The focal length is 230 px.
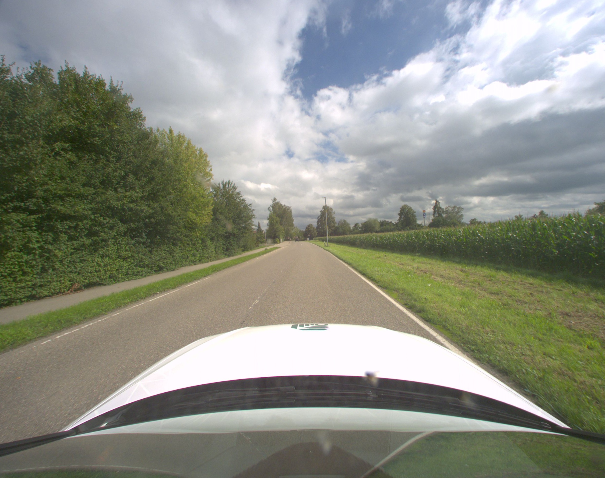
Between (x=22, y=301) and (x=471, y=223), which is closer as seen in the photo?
(x=22, y=301)

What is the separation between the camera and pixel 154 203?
13819mm

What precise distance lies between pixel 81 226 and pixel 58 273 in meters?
1.89

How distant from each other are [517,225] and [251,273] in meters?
11.8

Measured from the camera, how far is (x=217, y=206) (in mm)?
23669

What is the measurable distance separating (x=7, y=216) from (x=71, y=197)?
267 centimetres

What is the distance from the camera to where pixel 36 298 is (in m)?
8.14

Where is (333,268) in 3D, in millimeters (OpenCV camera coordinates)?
(1305, 1455, 10873)

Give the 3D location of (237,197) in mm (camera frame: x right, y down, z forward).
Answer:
(-9163, -5218, 29968)

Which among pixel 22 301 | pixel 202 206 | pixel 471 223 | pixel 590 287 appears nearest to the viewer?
pixel 590 287

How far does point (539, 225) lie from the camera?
28.9ft

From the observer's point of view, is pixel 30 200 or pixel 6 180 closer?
pixel 6 180

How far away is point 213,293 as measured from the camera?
261 inches

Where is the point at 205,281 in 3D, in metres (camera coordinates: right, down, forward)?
(-3.78, 1.62, 8.48)

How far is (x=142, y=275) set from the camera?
1284 cm

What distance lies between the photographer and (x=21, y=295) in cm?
756

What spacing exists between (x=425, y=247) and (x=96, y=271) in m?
19.8

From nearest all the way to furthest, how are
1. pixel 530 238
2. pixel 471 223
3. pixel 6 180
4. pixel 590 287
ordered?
1. pixel 590 287
2. pixel 6 180
3. pixel 530 238
4. pixel 471 223

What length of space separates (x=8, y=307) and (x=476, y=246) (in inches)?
758

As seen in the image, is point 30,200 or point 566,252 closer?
point 566,252

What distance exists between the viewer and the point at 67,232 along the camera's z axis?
29.6 feet

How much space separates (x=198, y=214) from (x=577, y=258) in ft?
67.3

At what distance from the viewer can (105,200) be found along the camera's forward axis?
9.88m
